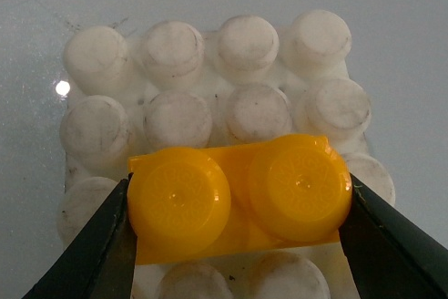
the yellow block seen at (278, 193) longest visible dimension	53 mm
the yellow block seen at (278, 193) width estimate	28 mm
